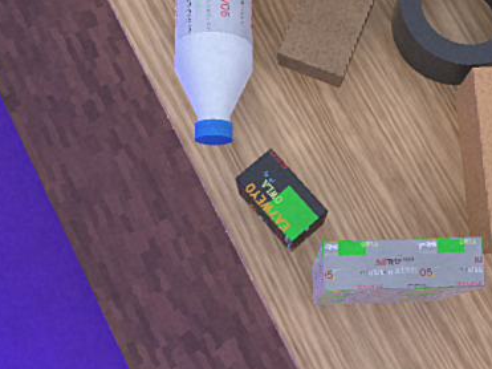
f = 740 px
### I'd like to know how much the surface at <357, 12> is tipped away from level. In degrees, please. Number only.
0

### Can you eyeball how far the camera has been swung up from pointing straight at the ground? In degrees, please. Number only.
13

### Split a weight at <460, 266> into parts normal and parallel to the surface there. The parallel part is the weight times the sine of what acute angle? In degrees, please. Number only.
0

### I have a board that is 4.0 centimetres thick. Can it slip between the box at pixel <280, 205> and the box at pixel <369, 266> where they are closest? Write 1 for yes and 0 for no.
0

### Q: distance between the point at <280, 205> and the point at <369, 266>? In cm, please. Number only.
11.9

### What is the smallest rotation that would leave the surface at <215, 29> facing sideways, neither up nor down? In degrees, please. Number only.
83

